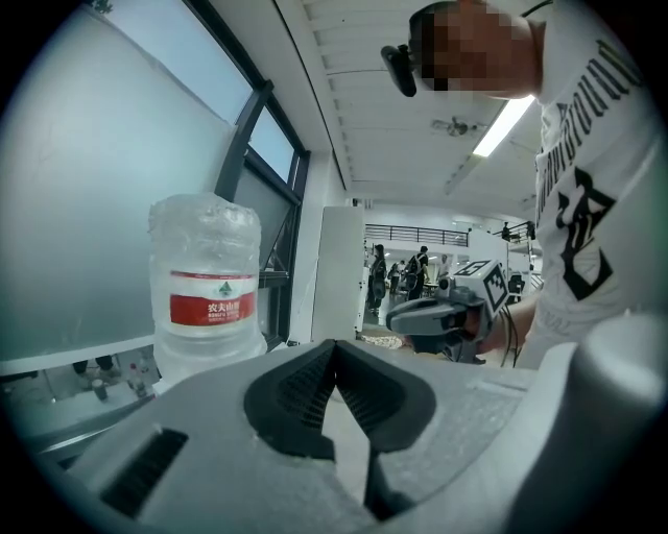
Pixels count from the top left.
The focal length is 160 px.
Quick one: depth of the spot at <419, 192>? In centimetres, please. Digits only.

259.8

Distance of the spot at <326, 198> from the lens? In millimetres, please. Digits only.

1675

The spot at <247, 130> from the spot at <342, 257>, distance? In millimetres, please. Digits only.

1281

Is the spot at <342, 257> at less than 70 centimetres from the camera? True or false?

false

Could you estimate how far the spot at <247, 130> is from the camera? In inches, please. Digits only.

29.3

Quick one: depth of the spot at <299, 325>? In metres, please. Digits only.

1.583

